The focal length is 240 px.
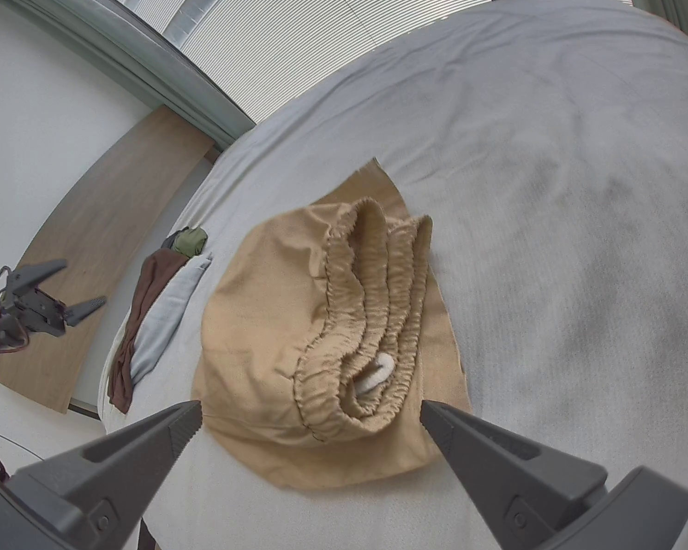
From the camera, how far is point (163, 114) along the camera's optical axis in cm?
91.9

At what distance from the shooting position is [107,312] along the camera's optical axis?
2.086 ft

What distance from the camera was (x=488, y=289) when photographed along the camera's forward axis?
0.450ft

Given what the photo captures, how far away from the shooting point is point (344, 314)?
15.3 cm

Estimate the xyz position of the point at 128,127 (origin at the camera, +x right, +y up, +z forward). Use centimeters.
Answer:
(-106.9, 78.4, 80.7)

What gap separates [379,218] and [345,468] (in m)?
0.16

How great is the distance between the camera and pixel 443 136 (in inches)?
8.97

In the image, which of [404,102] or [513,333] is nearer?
[513,333]

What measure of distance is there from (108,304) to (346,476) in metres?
1.04

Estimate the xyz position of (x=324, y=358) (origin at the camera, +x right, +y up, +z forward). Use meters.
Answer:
(-0.009, -0.041, 0.115)

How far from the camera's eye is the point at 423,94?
11.98 inches

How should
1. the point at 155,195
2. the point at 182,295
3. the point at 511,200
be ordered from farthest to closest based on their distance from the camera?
1. the point at 155,195
2. the point at 182,295
3. the point at 511,200

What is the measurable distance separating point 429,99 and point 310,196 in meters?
0.22

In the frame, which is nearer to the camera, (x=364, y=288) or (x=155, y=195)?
(x=364, y=288)

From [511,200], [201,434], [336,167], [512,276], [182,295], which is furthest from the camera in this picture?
[182,295]

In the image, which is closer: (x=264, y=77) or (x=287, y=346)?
(x=287, y=346)

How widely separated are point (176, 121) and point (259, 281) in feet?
4.63

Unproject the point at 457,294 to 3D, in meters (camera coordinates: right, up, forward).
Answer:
(0.073, -0.012, 0.148)

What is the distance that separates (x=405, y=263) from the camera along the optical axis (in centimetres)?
15.2

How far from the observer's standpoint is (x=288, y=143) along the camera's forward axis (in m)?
0.52

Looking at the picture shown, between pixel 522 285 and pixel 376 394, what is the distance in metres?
0.10

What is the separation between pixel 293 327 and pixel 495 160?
21.5 cm

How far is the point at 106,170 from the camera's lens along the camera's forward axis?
68.0 centimetres
